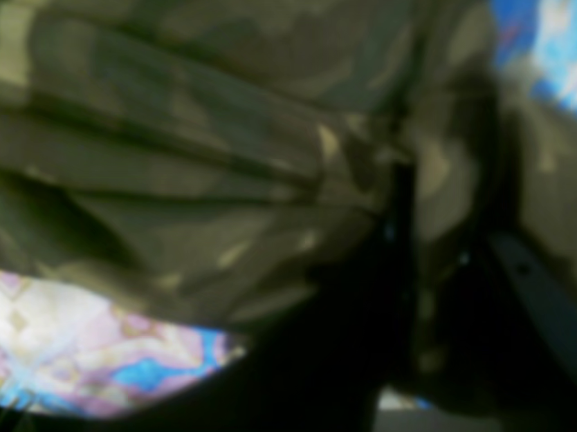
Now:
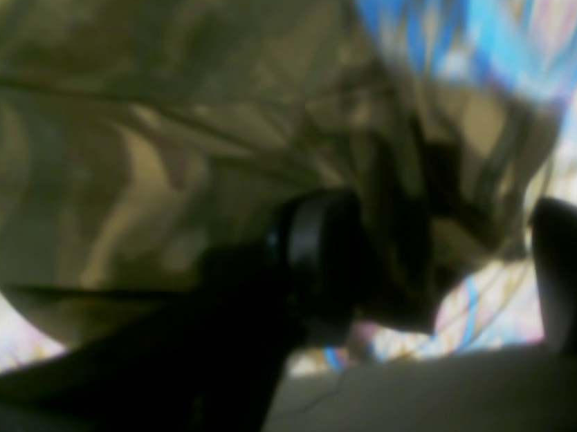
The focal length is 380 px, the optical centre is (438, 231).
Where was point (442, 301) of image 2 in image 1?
hidden
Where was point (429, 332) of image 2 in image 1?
hidden
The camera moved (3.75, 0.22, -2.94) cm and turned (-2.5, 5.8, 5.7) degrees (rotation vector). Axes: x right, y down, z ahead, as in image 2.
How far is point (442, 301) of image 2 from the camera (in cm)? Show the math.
In image 1: hidden, so can't triangulate
Estimated depth: about 21.3 cm
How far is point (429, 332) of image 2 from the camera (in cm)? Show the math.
In image 1: hidden, so can't triangulate
Estimated depth: about 21.9 cm
